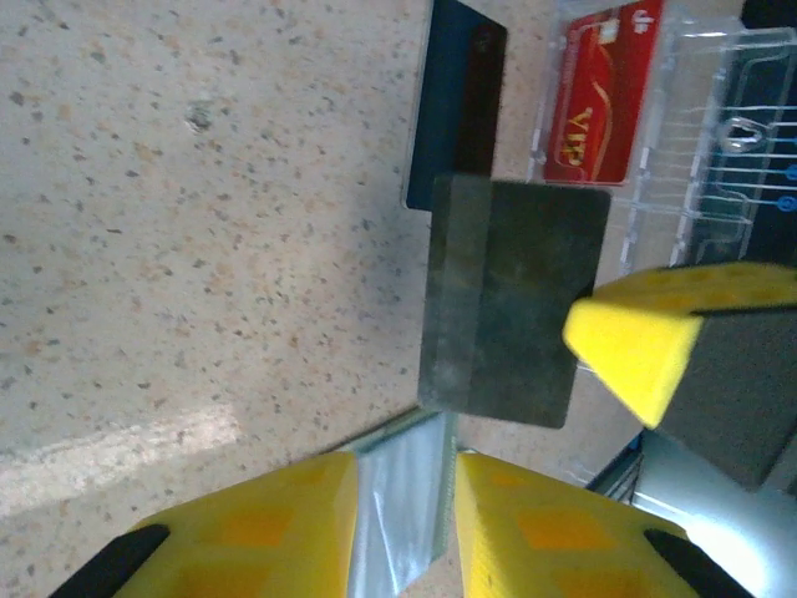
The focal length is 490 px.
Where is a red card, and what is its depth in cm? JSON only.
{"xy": [610, 46], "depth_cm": 24.4}
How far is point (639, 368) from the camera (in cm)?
13.8
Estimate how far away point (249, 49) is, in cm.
13.8
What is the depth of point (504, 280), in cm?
15.9
